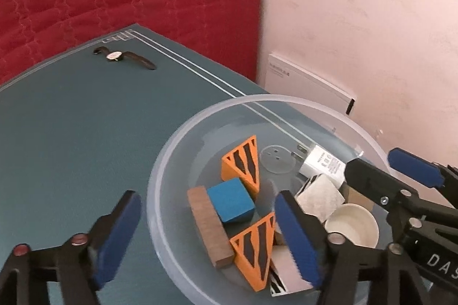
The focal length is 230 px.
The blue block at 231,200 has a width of 3 centimetres.
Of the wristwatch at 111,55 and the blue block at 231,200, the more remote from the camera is the wristwatch.
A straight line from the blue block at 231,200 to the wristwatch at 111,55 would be 36 centimetres long.
